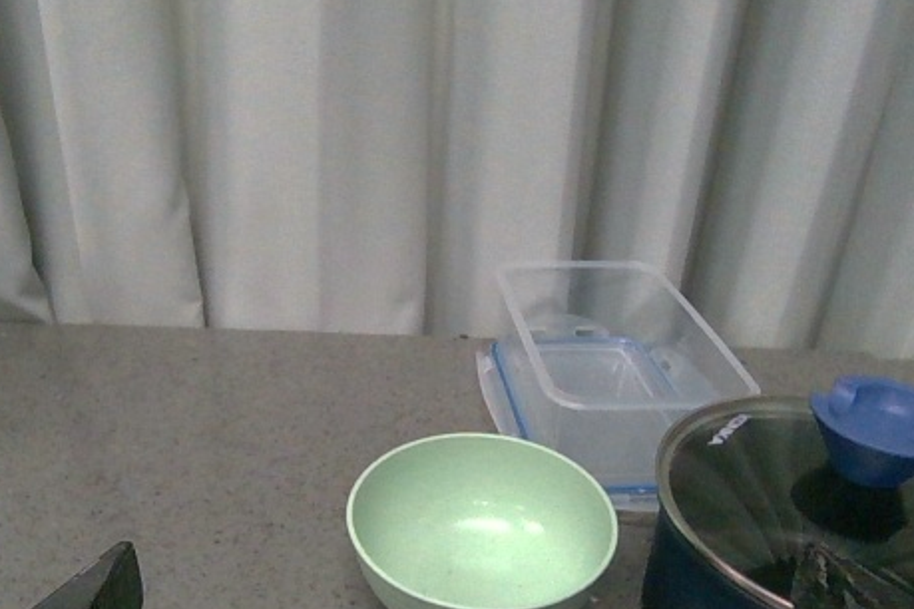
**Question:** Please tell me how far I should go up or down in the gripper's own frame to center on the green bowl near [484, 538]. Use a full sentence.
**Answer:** The up/down move of the end effector in its own frame that lines it up with the green bowl near [484, 538] is 9.1 in down.

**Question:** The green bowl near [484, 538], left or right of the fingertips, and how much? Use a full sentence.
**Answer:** The left/right gap between the gripper fingers and the green bowl measures 1.8 in to the right.

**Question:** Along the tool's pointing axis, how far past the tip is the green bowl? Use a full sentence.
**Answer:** Along where the gripper points, the separation between its tips and the green bowl is 10.6 in.

